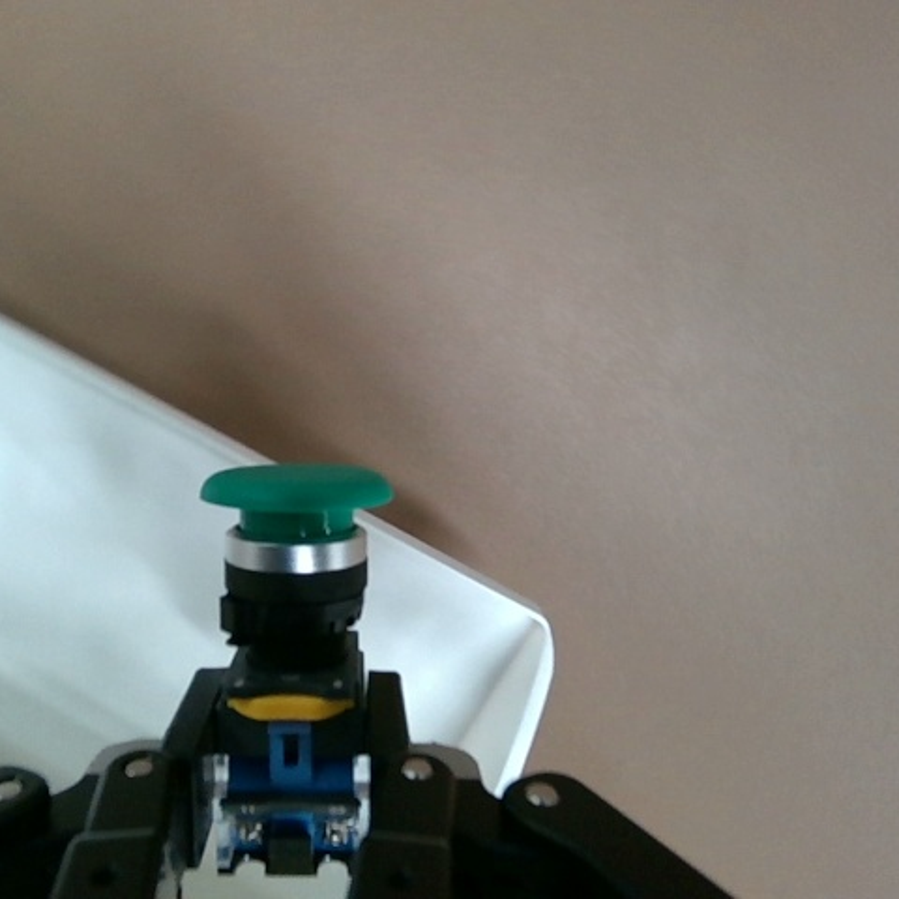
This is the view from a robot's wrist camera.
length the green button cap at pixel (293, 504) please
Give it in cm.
Roughly 3.4 cm.
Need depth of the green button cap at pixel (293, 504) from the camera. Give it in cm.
Roughly 13.4 cm.
